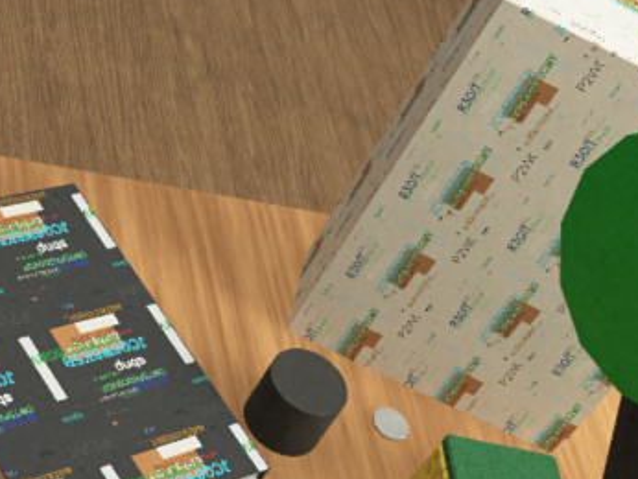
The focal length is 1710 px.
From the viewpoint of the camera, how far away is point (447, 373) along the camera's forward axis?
32.18 inches

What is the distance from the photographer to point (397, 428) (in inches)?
31.58

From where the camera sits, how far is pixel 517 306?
784mm

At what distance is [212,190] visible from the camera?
2.10 m

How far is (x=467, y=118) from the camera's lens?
72.4cm

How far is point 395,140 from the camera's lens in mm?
770

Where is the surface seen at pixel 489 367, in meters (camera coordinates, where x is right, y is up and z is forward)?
(0.080, -0.061, 0.811)

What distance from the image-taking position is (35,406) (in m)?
0.70

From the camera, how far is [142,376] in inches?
29.17

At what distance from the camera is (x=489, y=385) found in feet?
2.68
